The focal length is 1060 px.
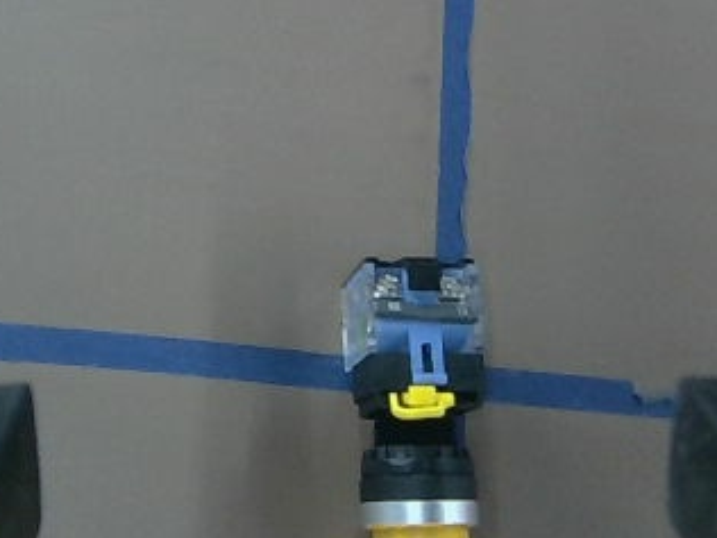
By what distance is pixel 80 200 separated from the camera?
295 millimetres

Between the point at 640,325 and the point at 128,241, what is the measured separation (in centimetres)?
15.0

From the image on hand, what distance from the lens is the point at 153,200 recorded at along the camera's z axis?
30.0 centimetres

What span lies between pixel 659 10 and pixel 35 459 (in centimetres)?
27.1

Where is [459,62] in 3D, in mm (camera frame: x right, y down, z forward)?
(31, -64, 330)

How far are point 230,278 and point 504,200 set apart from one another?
0.281 ft

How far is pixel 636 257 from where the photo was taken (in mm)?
325

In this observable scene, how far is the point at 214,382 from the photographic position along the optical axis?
29.1cm

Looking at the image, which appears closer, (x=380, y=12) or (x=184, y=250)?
(x=184, y=250)

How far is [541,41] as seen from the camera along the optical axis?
1.106 ft

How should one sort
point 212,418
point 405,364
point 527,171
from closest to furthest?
point 405,364 < point 212,418 < point 527,171

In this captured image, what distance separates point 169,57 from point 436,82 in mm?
83

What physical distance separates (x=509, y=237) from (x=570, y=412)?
0.052m

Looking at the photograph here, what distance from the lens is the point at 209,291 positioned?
29.7 centimetres

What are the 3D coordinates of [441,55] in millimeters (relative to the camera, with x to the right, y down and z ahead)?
(26, -66, 329)

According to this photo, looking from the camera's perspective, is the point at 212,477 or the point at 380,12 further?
the point at 380,12

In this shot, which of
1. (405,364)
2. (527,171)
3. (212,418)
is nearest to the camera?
(405,364)

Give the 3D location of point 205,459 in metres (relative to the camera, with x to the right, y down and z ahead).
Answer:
(-0.041, 0.050, 0.286)

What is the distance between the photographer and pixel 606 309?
1.046 ft

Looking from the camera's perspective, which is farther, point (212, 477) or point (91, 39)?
point (91, 39)

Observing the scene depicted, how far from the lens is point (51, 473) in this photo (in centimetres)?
27.7

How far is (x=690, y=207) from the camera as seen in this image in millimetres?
333

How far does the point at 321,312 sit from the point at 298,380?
0.020 metres
